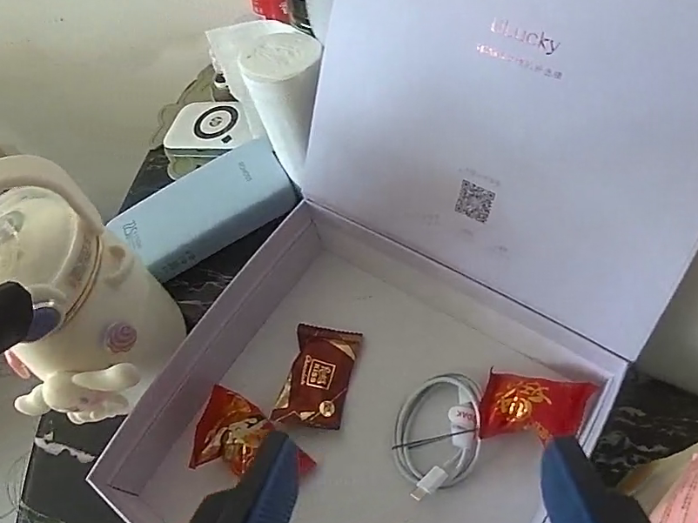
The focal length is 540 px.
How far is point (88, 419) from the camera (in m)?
0.26
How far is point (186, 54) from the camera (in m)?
0.48
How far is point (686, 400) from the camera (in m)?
0.30
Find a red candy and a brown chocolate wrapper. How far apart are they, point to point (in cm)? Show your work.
Red candy: at (540, 405), depth ≈ 27.5 cm
Brown chocolate wrapper: at (317, 385), depth ≈ 31.0 cm
Gap in the image plane ≈ 12.4 cm
Depth gap = 31.0 − 27.5 = 3.5 cm
Distance = √(gap in the image plane² + depth gap²) = √(12.4² + 3.5²) = 12.9 cm
